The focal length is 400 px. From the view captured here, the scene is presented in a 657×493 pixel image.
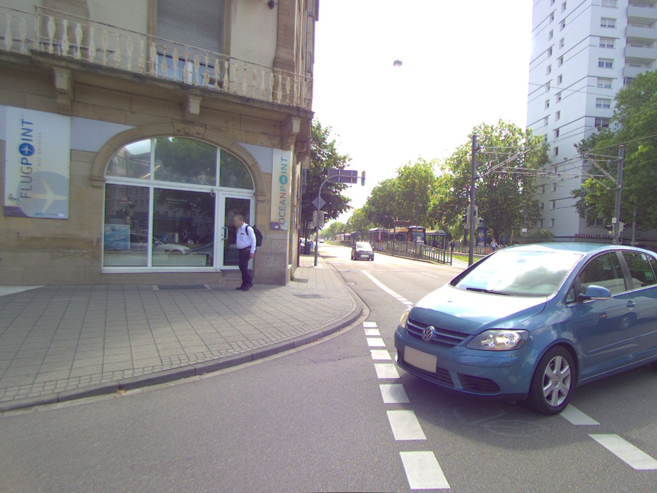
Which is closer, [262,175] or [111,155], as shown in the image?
[111,155]

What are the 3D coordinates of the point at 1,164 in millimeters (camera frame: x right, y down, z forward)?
(-6815, -1634, 8932)

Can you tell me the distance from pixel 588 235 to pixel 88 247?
61905 millimetres

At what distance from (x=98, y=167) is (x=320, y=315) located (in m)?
6.30

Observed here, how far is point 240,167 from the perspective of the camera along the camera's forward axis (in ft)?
37.5

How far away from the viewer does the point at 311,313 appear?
791cm

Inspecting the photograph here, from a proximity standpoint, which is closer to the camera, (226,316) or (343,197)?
(226,316)

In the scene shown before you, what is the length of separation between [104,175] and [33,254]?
2211 millimetres

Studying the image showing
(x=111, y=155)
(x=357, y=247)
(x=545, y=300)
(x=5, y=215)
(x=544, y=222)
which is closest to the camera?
(x=545, y=300)

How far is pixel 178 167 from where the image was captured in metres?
10.7

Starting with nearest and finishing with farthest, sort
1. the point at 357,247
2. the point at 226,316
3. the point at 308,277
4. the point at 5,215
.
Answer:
the point at 226,316 → the point at 5,215 → the point at 308,277 → the point at 357,247

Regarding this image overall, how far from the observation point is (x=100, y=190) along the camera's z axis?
392 inches

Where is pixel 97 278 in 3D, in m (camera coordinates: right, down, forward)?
(-5.35, 0.71, 9.78)

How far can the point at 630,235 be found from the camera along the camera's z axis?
46.6 metres

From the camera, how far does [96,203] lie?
9.74m

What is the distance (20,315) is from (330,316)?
16.2 ft

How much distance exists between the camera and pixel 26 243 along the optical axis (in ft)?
30.1

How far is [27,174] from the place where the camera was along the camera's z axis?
914 centimetres

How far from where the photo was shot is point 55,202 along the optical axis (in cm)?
937

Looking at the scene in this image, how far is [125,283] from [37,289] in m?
1.72

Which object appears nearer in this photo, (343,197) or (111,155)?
(111,155)

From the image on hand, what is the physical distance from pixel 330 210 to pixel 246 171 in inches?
1313

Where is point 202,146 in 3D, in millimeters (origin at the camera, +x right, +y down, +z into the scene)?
(-3330, -2543, 10999)
